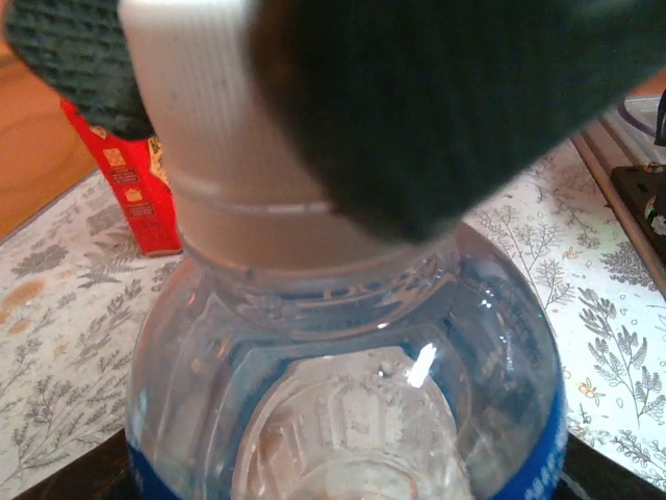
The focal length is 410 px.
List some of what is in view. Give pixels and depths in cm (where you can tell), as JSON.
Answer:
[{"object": "red bottle", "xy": [120, 177], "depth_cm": 38.0}, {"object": "short clear bottle", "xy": [343, 365]}]

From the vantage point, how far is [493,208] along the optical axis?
411 mm

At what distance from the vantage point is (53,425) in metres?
0.287

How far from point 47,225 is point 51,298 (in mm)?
182

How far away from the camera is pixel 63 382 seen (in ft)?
1.040

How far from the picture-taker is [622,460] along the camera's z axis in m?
0.214

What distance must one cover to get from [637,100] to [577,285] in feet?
1.325

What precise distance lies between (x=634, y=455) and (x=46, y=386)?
40.1cm

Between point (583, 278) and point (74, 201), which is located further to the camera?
point (74, 201)

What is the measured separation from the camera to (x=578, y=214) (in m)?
0.383

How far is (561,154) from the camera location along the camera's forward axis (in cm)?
47.6

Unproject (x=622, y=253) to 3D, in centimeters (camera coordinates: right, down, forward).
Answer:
(24.0, 0.4, 33.3)

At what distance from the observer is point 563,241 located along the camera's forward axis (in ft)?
1.167

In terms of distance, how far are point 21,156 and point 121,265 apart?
1.054ft

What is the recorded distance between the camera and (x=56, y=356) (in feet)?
1.120

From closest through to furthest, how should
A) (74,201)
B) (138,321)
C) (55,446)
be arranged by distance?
(55,446) < (138,321) < (74,201)

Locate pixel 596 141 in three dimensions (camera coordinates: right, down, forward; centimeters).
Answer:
(31.8, -13.0, 48.5)

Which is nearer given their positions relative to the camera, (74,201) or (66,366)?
(66,366)
